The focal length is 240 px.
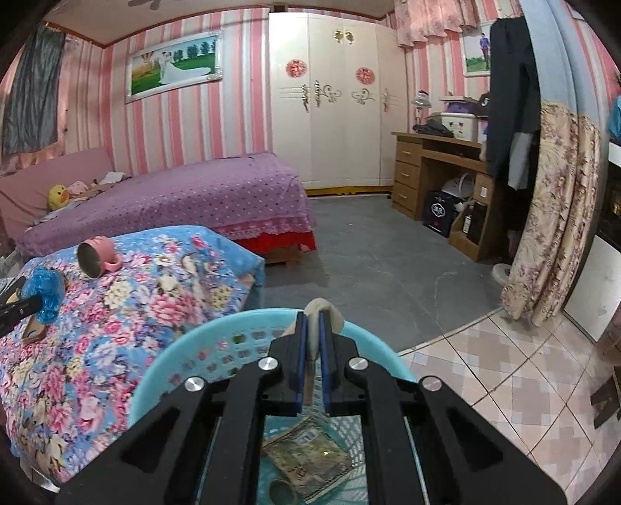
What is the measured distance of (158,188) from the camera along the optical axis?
1.126 m

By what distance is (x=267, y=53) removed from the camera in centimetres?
212.0

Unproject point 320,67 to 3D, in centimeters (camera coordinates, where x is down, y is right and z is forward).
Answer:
(-191.8, 9.5, 188.7)

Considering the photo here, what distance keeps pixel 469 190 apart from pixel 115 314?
1912 millimetres

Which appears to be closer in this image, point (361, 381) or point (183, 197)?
point (361, 381)

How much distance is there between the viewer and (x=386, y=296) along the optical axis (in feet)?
3.463

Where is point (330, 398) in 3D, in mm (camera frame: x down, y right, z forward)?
(43, 6, 63)

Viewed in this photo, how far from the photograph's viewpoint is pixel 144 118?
81.99 inches

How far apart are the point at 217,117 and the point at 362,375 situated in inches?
121.92

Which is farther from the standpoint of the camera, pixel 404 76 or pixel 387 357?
pixel 404 76

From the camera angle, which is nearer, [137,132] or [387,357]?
[387,357]

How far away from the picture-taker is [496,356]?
2.174ft

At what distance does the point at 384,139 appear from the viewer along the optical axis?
2.392m

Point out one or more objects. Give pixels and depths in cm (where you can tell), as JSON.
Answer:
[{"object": "turquoise basket", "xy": [186, 350], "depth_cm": 21.1}, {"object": "beige cloth-like scrap", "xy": [314, 326]}]

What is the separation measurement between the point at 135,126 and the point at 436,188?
136.55 inches

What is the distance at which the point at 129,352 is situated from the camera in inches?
7.56

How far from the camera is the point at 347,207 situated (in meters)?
2.200

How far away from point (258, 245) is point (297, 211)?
0.250 m
